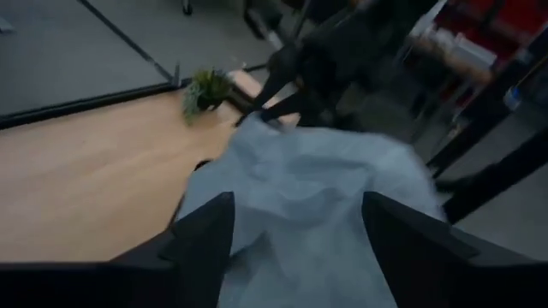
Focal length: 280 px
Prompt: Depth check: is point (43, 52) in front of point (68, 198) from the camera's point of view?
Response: no

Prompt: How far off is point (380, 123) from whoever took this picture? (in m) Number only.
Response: 2.94

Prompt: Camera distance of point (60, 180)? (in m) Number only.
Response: 0.49

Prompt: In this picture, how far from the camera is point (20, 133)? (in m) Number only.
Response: 0.52

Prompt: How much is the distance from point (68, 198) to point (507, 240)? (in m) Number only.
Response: 3.25

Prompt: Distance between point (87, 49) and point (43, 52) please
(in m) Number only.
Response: 0.30

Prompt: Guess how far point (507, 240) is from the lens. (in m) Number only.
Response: 2.48

